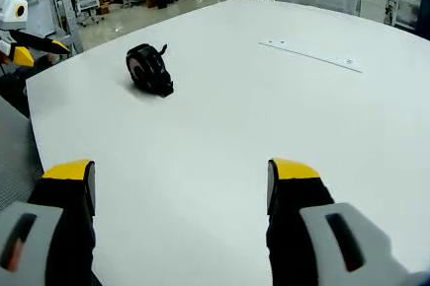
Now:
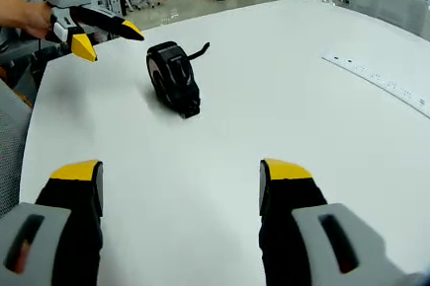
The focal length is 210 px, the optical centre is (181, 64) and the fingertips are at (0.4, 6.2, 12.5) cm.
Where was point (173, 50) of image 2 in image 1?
[148, 49]
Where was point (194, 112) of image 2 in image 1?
[170, 92]
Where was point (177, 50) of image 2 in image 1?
[151, 49]
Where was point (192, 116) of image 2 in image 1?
[169, 95]
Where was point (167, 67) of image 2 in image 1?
[146, 62]
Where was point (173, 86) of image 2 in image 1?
[152, 75]
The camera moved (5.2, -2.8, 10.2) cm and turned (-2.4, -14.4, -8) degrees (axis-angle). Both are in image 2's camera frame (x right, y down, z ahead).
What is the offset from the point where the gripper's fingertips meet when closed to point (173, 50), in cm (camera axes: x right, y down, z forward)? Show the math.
Same point in image 1: (148, 49)
Lens distortion: small
With the camera's turn undone = (148, 49) rotated by (2.4, 14.4, 8) degrees = (204, 39)
Parallax in x = 204 - 173 = 31 px
Pixels from centre = 204 - 181 = 23 px
Depth = (focal length * move right - pixels from centre * move ahead) / parallax = (210 * 5.2 - 23 * 10.2) / 31 = (1092 - 234.6) / 31 = 857.4 / 31 = 27.7 cm
Right of the camera = (x - centre x) * depth / focal length = (173 - 181) * 27.7 / 210 = -1.1 cm
Down from the camera = (y - centre y) * depth / focal length = (50 - 64) * 27.7 / 210 = -1.8 cm
Offset = (right, down, depth) - fingertips = (-1.1, -1.8, 27.7) - (0.4, 6.2, 12.5) = (-1.5, -8.0, 15.2) cm
Between the fingers? no
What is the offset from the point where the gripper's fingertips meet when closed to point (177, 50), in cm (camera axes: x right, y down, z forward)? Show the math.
Same point in image 1: (151, 49)
Lens distortion: small
With the camera's turn undone = (151, 49) rotated by (2.4, 14.4, 8) degrees = (207, 40)
Parallax in x = 207 - 177 = 30 px
Pixels from centre = 207 - 181 = 26 px
Depth = (focal length * move right - pixels from centre * move ahead) / parallax = (210 * 5.2 - 26 * 10.2) / 30 = (1092 - 265.2) / 30 = 826.8 / 30 = 27.6 cm
Right of the camera = (x - centre x) * depth / focal length = (177 - 181) * 27.6 / 210 = -0.5 cm
Down from the camera = (y - centre y) * depth / focal length = (50 - 64) * 27.6 / 210 = -1.8 cm
Offset = (right, down, depth) - fingertips = (-0.5, -1.8, 27.6) - (0.4, 6.2, 12.5) = (-0.9, -8.0, 15.1) cm
Between the fingers? no
